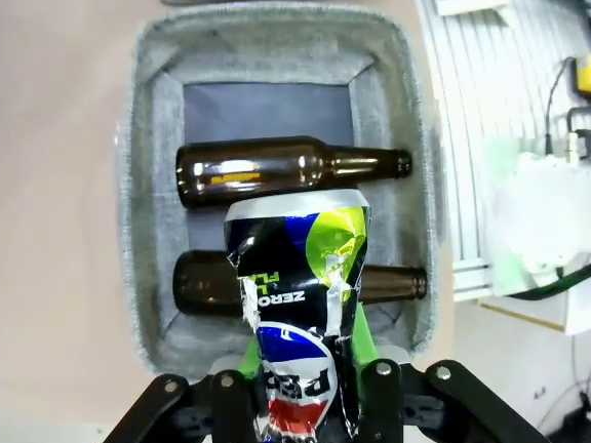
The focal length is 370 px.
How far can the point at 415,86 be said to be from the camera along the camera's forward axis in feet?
0.880

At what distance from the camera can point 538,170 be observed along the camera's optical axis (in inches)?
17.35

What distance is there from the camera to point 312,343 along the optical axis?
0.381ft

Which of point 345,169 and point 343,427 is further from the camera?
point 345,169

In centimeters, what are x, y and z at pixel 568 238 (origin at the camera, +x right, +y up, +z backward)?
(35.4, -1.9, -39.1)

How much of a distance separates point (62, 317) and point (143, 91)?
0.735 ft

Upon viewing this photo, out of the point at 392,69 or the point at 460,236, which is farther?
the point at 460,236

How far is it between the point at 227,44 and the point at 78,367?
0.339 meters

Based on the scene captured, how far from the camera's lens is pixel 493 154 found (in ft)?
1.652

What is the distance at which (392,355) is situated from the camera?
11.5cm

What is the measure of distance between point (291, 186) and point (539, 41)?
0.594 metres

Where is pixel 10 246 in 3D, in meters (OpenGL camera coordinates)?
(-0.286, -0.022, -0.295)

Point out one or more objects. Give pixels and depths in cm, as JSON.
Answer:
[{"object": "crushed can", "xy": [302, 322], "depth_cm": 11.6}]

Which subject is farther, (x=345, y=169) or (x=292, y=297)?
(x=345, y=169)

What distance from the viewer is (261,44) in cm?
31.5

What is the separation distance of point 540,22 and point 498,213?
40.4cm

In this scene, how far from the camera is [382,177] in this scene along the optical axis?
0.306 m

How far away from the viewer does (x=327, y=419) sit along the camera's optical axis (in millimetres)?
116
